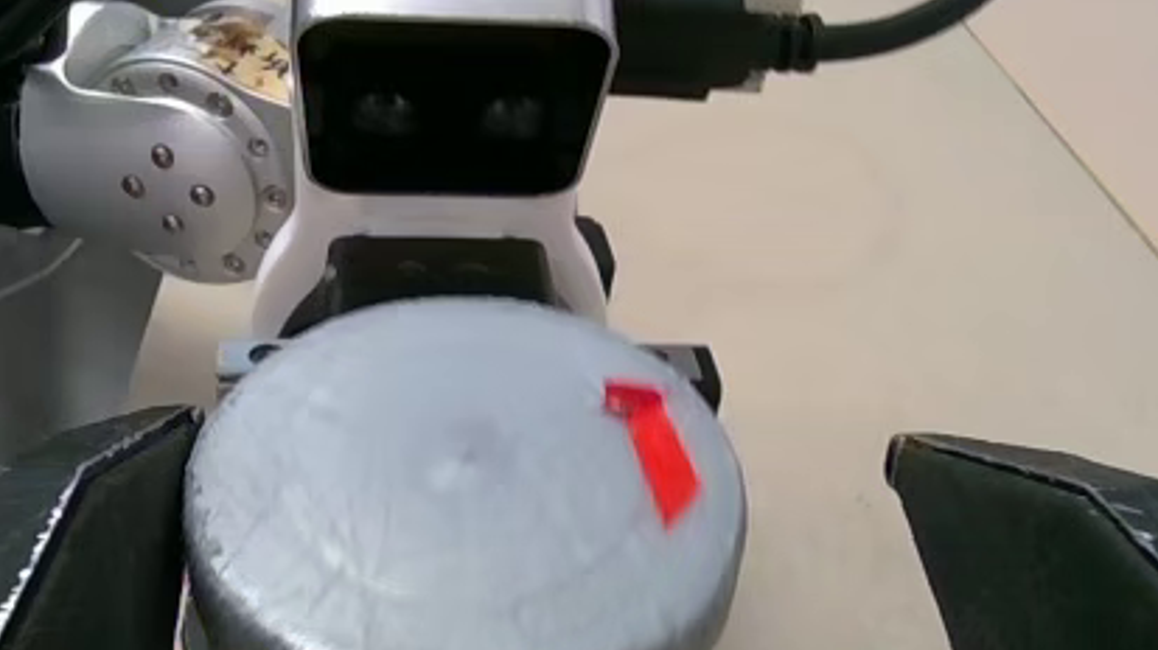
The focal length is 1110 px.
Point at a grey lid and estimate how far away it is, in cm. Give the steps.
Pixel: (441, 575)
Edges: (186, 533), (744, 533)
Span in the image = 744 - 186 = 558 px
Physical span ≈ 4.4 cm
Depth = focal length * physical span / span in the image = 1110 * 4.4 / 558 = 8.8 cm
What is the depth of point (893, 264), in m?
0.435
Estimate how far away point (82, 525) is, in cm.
7.0
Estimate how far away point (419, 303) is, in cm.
10.8
